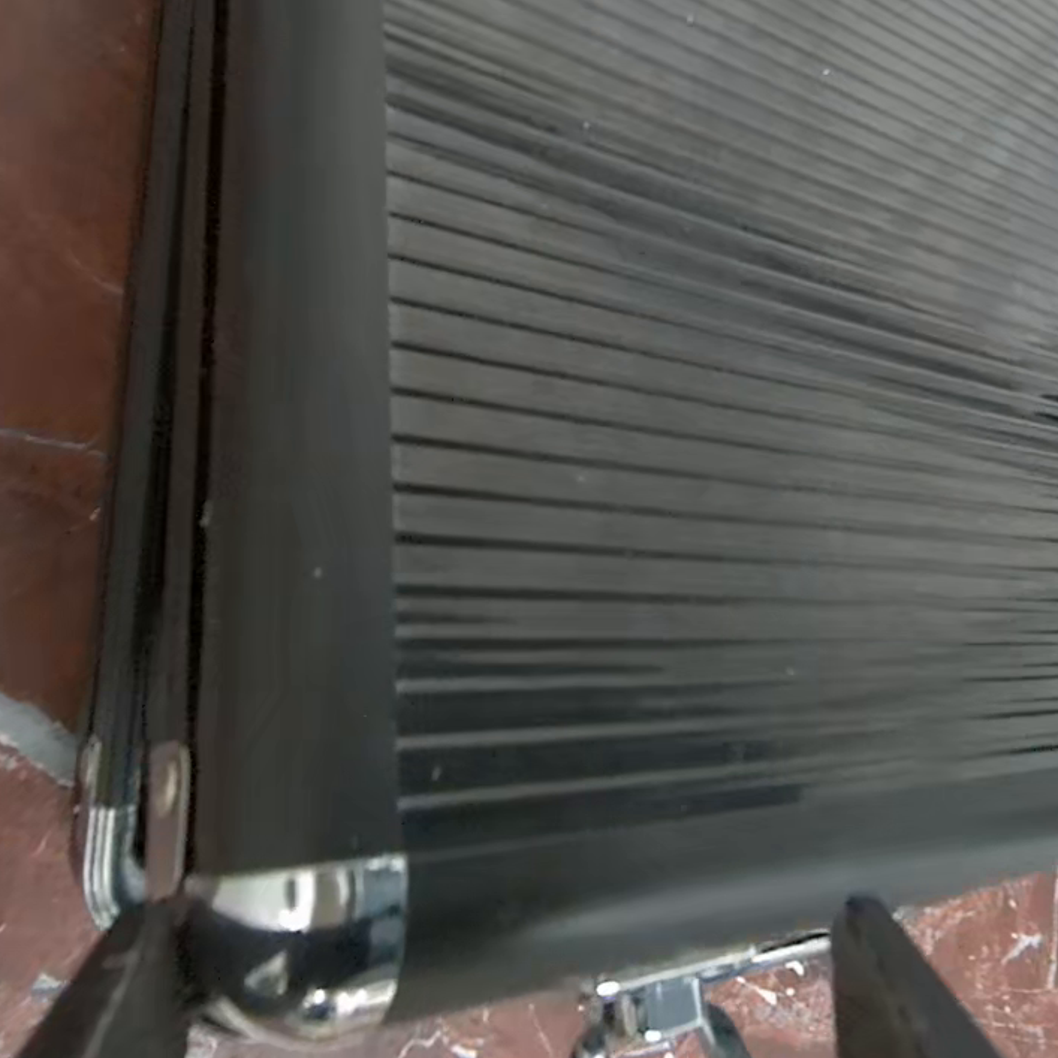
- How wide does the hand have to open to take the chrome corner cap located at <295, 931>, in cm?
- 1.8 cm.
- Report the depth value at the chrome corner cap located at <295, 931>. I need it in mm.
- 85 mm.
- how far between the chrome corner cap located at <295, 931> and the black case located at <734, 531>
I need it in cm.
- 7.1 cm.
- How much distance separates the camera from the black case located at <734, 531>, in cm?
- 13.4 cm.
